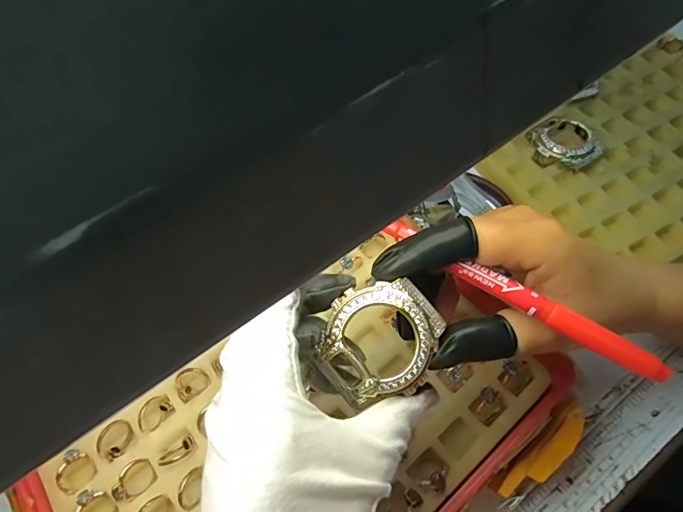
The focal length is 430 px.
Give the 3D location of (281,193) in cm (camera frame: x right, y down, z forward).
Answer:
(-7.3, -7.6, 52.7)

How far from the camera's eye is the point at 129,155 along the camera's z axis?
480mm

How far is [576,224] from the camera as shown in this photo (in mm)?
325

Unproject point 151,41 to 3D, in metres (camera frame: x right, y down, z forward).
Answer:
(-0.205, -0.232, 0.468)

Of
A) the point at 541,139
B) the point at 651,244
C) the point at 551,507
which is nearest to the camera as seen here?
the point at 551,507

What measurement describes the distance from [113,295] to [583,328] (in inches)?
16.80

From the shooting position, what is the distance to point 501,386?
254mm

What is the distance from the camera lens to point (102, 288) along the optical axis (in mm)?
439

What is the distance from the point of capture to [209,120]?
0.505m

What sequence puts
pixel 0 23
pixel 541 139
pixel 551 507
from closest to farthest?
1. pixel 551 507
2. pixel 541 139
3. pixel 0 23

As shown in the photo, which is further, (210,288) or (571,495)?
(210,288)

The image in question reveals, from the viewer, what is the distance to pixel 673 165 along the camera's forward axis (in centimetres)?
34.3

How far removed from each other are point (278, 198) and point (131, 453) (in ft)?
1.096

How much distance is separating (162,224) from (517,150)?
375 mm

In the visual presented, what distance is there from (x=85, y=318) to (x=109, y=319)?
0.021 meters

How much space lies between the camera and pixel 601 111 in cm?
38.1

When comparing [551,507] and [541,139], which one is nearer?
[551,507]

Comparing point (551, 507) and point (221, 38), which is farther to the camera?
point (221, 38)

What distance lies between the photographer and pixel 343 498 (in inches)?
6.03

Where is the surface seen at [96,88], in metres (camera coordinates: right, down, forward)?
(-0.259, -0.177, 0.459)

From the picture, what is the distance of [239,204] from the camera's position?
0.522 m

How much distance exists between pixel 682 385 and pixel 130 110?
0.546 meters

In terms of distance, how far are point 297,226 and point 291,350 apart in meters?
0.382
